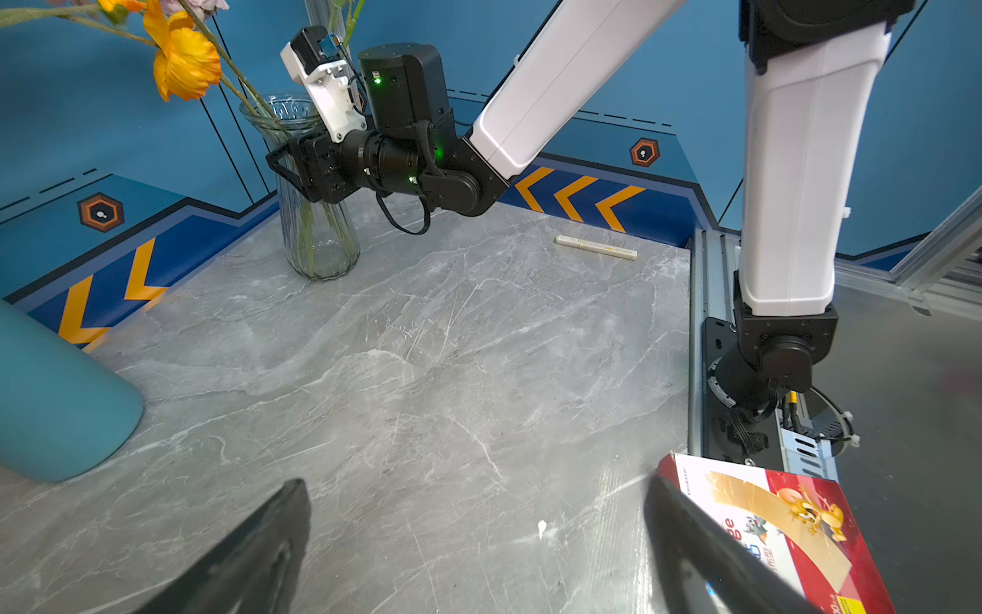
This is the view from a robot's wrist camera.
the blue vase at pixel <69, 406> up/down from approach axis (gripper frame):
5 in down
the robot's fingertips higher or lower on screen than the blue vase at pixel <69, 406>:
lower
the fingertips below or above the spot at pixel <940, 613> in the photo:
above
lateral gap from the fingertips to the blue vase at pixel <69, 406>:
14 in left
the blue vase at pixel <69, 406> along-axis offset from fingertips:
7 in
